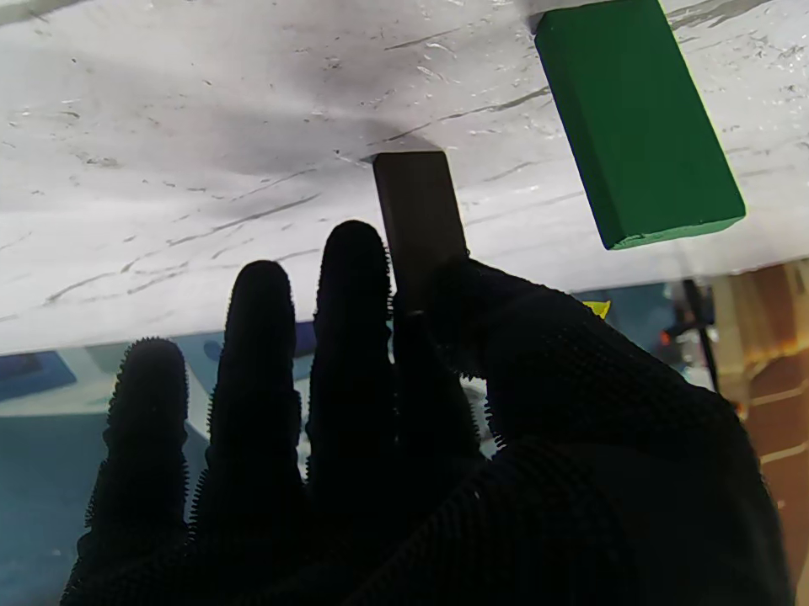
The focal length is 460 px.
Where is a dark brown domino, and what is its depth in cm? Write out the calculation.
Location: (418, 210)
Endpoints: (386, 234), (460, 219)
Apparent span = √((460 − 386)² + (234 − 219)²) = 76 px
Physical span ≈ 1.9 cm
Depth = focal length × physical span / apparent span = 460 × 1.9 / 76 = 11.5 cm
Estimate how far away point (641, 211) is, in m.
0.071
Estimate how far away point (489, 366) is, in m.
0.078
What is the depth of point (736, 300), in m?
0.989
